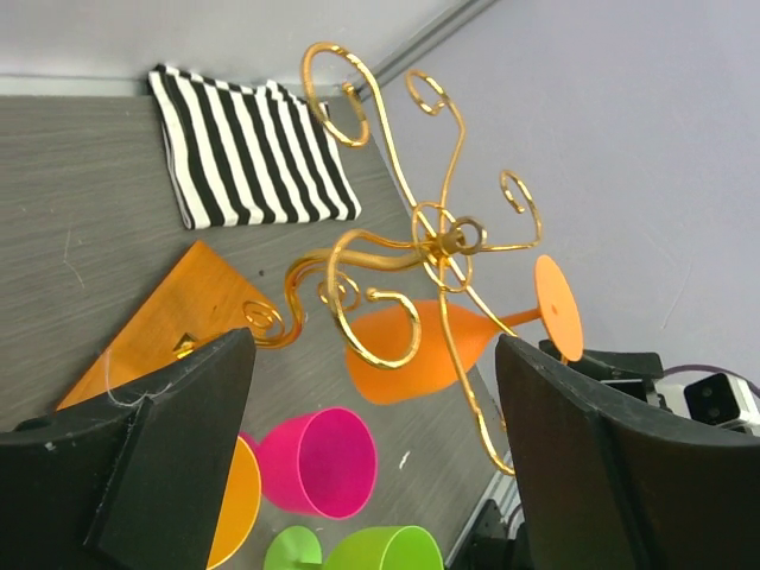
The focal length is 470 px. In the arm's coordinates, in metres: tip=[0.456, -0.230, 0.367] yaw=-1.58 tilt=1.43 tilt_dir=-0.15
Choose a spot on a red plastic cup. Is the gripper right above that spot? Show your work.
Red plastic cup: at (317, 460)
Spot straight below the gripper: (60, 452)
Offset right in the image ≈ 0.180 m
Offset up in the image ≈ 0.005 m
Image right, in the arm's axes = (cos(yaw), sin(yaw)) = (cos(-1.58), sin(-1.58)) = (-0.009, -1.000)
Image up, in the arm's axes = (-sin(yaw), cos(yaw)) = (1.000, -0.009)
Move = offset right * image right + offset up * image up = 0.180 * (-0.009, -1.000) + 0.005 * (1.000, -0.009) = (0.003, -0.180) m
Target = tip + move = (0.456, -0.230) + (0.003, -0.180) = (0.459, -0.410) m
Length of the move = sqrt(0.003^2 + (-0.180)^2) = 0.180 m
Lined up (within 0.02 m)? 0.180 >= 0.02, so no
